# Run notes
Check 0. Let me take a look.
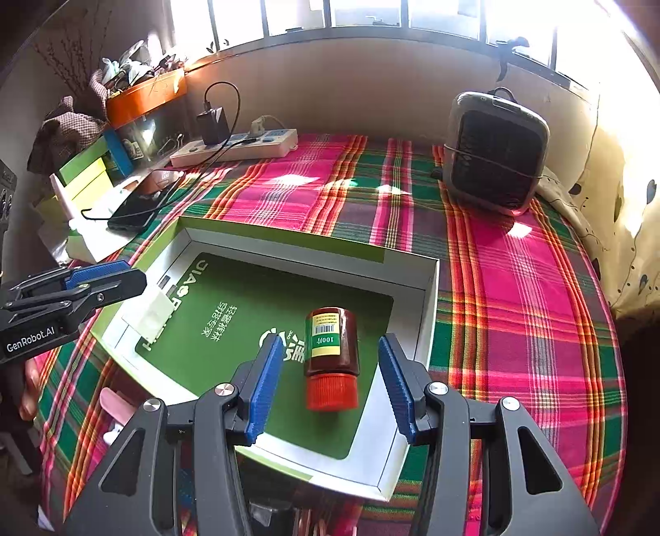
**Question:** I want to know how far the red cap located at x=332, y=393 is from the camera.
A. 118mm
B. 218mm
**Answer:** A.

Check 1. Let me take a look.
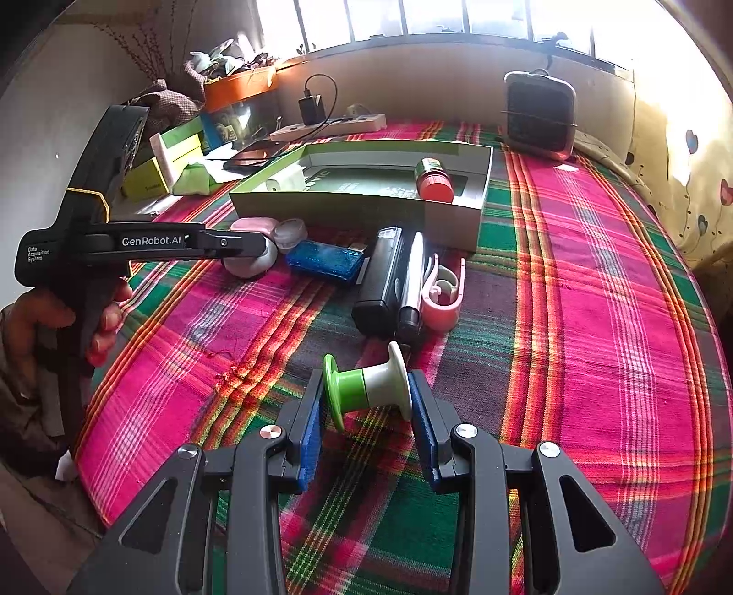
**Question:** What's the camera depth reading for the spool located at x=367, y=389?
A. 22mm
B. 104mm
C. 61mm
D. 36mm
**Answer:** B.

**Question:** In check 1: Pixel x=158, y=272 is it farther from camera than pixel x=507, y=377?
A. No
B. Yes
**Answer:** B.

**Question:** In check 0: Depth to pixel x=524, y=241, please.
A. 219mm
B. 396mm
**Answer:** A.

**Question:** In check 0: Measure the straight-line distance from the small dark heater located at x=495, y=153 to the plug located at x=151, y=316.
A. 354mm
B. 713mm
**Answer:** A.

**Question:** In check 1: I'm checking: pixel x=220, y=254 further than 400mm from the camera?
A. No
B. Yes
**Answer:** A.

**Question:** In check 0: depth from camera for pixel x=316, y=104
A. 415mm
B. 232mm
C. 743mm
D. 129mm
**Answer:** A.

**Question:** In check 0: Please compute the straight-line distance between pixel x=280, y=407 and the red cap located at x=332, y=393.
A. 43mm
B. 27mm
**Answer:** A.

